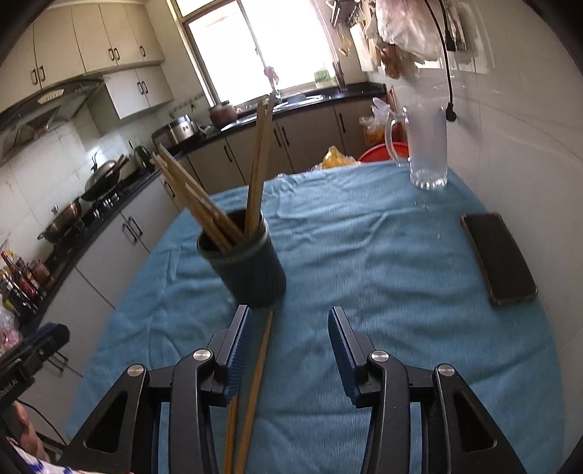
nearer the camera, the point at [116, 129] or the point at [269, 360]: The point at [269, 360]
measured depth of the point at [244, 195]: 55.5 cm
the point at [222, 274] or the point at [144, 208] nearer camera: The point at [222, 274]
real distance the point at [325, 230] to the point at [244, 195]: 27.5 cm
greater camera distance (the point at [331, 80], the point at [325, 230]): The point at [331, 80]
straight-line distance the point at [331, 80] to the point at [222, 274]: 192.0 cm
